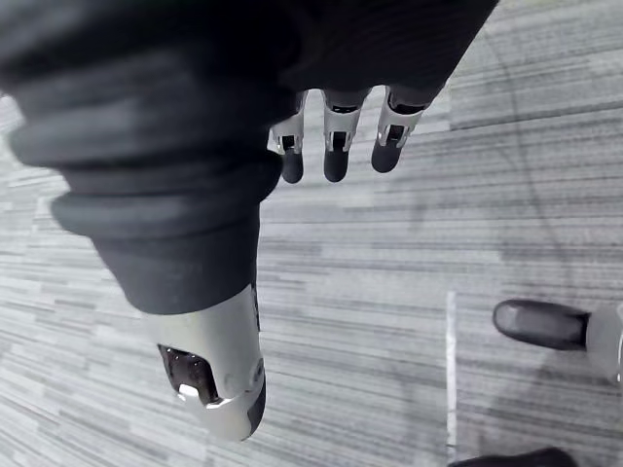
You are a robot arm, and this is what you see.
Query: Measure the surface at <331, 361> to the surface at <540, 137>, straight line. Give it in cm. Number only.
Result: 53.7
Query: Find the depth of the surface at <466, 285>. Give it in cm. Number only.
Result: 49.9
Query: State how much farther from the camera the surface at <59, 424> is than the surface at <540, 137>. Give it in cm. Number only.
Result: 34.4
